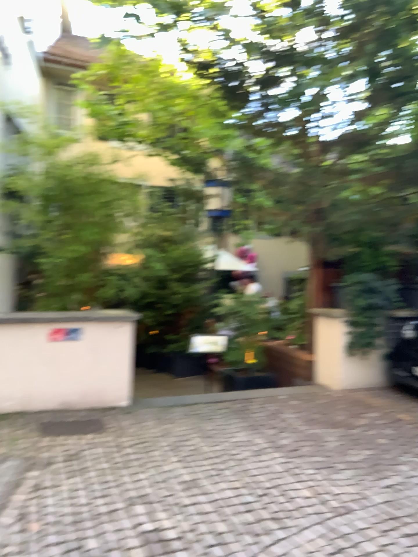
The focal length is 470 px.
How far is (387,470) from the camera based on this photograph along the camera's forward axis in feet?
11.5

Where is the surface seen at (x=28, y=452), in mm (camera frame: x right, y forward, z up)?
(-1290, 3365, -1293)

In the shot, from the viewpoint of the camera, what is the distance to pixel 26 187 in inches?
185

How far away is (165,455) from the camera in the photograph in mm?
3494

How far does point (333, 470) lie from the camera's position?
3436 mm

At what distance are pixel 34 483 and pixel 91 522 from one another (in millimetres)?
587

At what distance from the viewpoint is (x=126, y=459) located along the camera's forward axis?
3.38 metres

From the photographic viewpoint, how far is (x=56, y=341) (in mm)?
4367

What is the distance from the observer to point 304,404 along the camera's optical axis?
4.90m

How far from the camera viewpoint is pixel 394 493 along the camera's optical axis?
3127mm

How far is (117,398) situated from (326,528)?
2.49 m

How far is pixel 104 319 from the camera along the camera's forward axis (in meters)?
4.57

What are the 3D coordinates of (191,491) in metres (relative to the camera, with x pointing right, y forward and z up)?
(-0.10, 2.96, -1.39)

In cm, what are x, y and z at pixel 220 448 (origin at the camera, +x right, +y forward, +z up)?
(9, 369, -138)

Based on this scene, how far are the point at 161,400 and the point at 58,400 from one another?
998 millimetres
